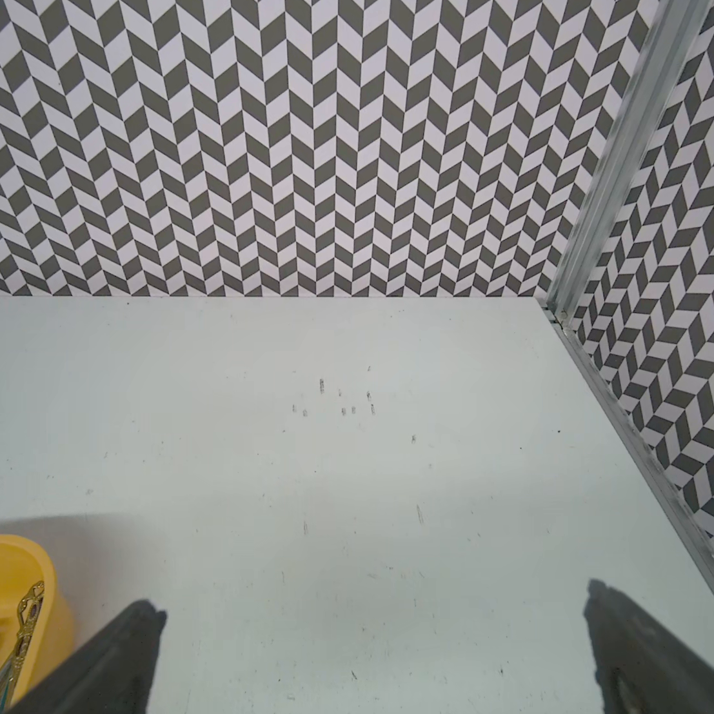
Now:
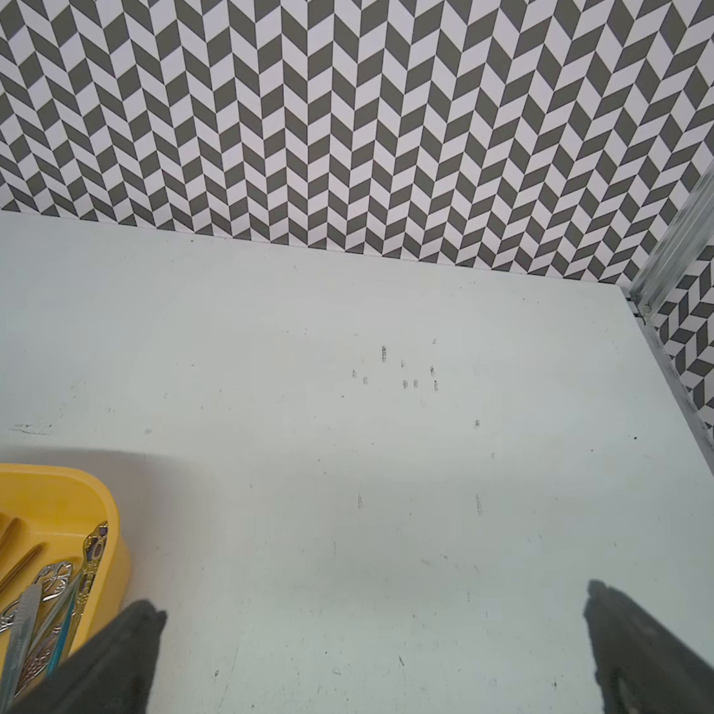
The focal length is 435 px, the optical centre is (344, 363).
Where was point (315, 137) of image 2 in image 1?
[237, 195]
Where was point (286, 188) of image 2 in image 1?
[216, 243]
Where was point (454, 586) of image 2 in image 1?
[401, 596]
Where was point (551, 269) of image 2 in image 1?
[473, 289]
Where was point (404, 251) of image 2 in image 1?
[336, 289]
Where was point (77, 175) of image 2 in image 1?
[6, 254]
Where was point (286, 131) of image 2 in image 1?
[209, 193]
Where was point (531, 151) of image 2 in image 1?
[436, 188]
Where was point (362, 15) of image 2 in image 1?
[265, 86]
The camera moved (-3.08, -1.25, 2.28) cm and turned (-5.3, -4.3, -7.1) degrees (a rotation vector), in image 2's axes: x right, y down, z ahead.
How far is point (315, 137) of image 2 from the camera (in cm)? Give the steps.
In image 1: (237, 195)
Lens distortion: small, but non-square pixels can throw off triangulation
Depth by eye ≈ 48.2 cm
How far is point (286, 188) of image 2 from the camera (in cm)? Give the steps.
In image 1: (216, 243)
Lens distortion: small, but non-square pixels can throw off triangulation
Depth by eye ≈ 52.4 cm
